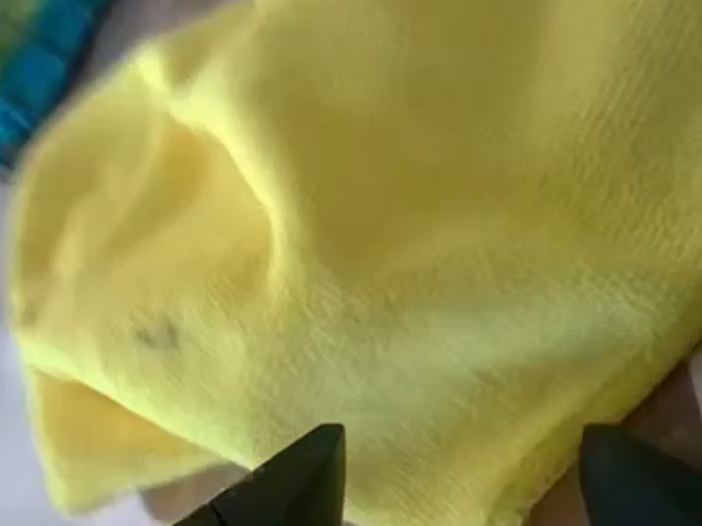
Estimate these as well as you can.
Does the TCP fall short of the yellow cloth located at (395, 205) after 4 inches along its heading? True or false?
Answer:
False.
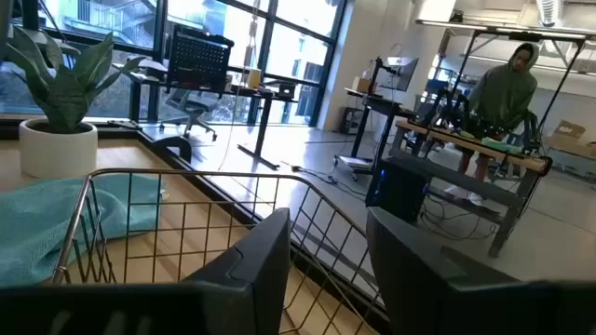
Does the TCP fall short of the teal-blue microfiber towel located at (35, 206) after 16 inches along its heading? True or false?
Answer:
False.
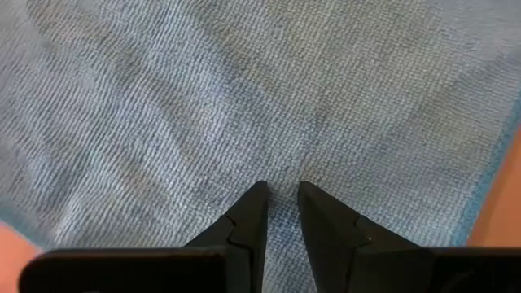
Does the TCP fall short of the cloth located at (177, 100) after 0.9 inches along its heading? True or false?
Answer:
False.
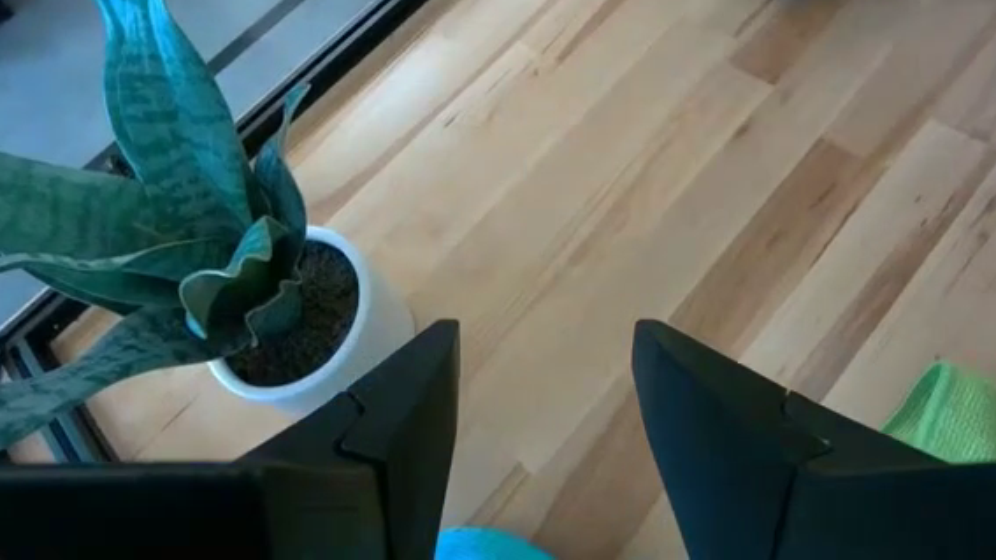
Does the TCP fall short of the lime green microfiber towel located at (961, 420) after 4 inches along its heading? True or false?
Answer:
True.
